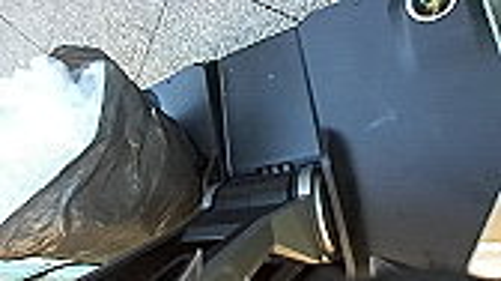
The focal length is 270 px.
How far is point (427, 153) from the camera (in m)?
0.355
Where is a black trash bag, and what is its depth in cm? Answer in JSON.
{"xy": [123, 195], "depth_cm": 33.3}
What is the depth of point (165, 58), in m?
0.899
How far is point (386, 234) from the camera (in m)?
0.367
